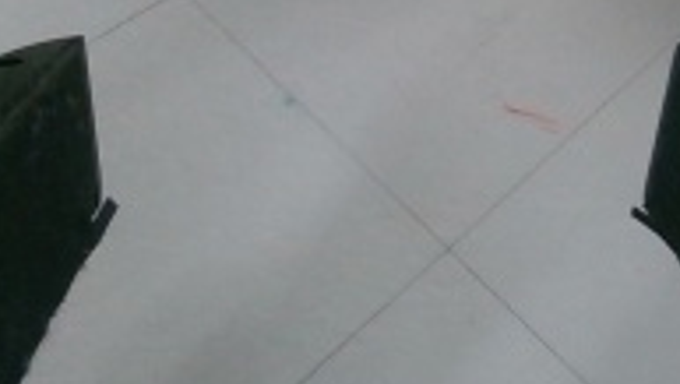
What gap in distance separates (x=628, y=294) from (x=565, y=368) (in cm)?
2.3

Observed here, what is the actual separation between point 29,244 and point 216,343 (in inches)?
2.70

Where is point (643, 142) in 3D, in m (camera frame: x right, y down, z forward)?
(0.073, -0.012, 0.185)

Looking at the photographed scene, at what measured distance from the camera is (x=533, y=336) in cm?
15.9

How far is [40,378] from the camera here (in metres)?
0.14

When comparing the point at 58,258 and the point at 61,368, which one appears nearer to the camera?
the point at 58,258

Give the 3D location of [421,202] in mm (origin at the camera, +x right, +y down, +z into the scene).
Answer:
(18, 2, 170)

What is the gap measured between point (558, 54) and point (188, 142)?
0.314ft

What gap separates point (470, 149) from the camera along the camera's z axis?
7.02 inches

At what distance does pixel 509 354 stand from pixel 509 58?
7.6 centimetres

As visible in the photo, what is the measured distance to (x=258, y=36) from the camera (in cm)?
18.6

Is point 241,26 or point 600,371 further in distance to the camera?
point 241,26

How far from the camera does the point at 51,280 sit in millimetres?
93

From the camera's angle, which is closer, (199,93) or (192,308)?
(192,308)

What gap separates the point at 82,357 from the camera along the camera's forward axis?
14.6cm

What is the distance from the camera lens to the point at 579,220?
0.567ft

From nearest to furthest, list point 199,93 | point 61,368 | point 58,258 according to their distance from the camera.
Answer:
point 58,258 < point 61,368 < point 199,93

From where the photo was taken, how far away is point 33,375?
5.64 inches

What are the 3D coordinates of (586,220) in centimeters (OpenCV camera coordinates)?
(5.5, 0.6, 17.3)

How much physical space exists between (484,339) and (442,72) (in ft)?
0.22

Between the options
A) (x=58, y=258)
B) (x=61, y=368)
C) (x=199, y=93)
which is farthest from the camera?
(x=199, y=93)

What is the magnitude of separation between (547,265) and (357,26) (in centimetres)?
7.4

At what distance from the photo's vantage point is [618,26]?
0.20 meters
